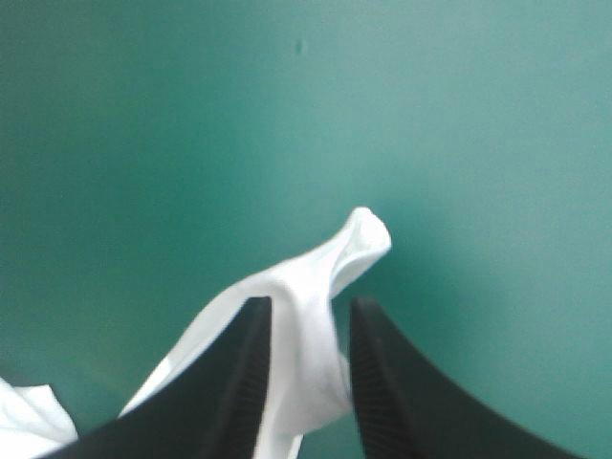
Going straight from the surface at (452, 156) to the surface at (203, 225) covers 11.6cm.
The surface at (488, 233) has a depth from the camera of 19.7cm.
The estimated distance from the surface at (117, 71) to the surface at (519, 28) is 18.4cm.
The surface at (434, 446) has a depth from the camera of 6.1cm.
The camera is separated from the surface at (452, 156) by 20.1cm.
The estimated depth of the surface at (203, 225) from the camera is 22.1cm.
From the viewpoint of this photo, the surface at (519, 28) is 19.7cm away.
